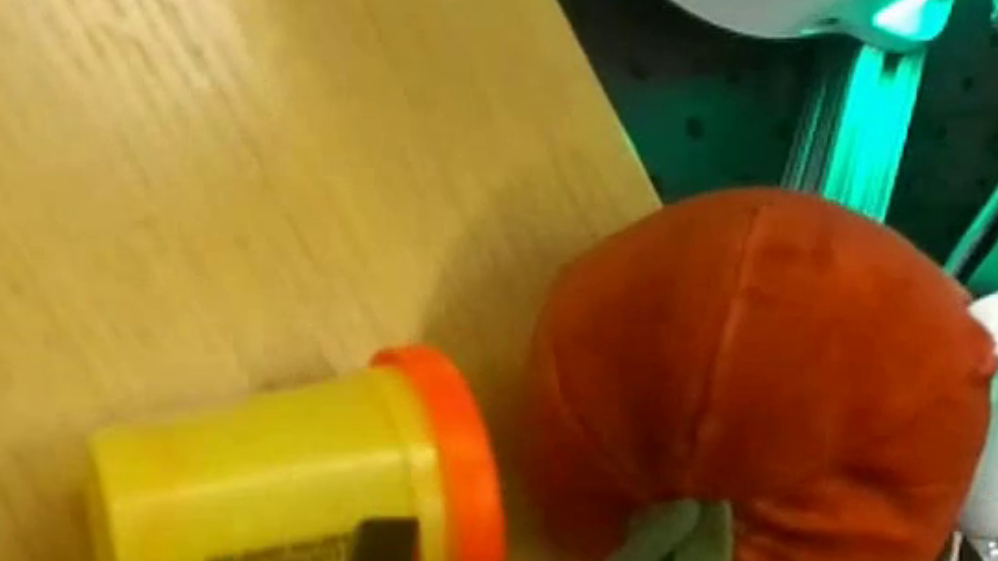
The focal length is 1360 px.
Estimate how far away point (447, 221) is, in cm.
25.6
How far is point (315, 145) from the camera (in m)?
0.245
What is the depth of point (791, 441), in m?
0.210
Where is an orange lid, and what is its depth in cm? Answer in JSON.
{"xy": [460, 436], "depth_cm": 20.5}
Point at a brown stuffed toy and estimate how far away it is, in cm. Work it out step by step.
Position in the image: (763, 361)
Edges: (548, 302), (959, 507)
Size in the image = sqrt((959 - 548)^2 + (507 - 302)^2) = 459 px
Real size ≈ 7.5 cm
Depth = focal length * real size / size in the image = 1360 * 7.5 / 459 = 22.2 cm
